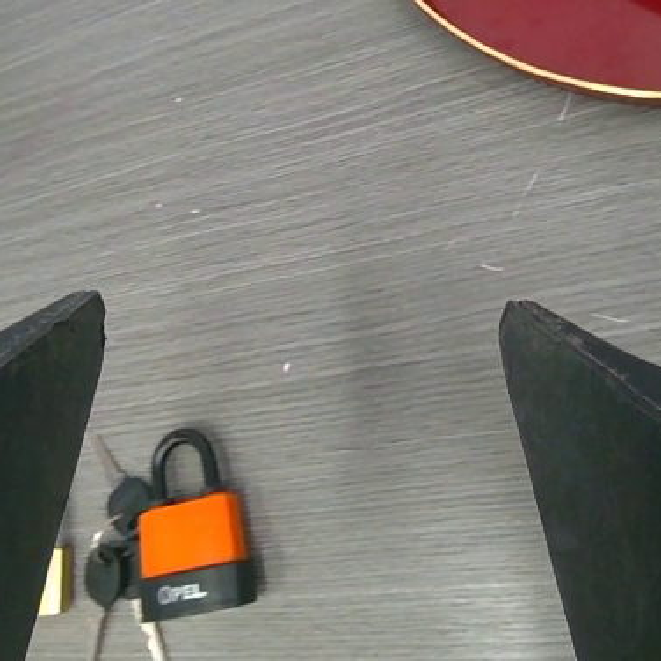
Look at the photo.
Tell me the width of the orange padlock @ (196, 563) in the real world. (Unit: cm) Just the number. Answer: 4.3
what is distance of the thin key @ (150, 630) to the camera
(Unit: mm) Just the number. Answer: 282
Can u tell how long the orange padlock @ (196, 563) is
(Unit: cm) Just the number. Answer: 7.2
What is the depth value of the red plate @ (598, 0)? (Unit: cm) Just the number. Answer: 28.3
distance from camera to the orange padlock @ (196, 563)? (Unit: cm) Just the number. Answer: 26.4
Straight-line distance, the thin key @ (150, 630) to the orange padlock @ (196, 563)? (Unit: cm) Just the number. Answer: 4.7
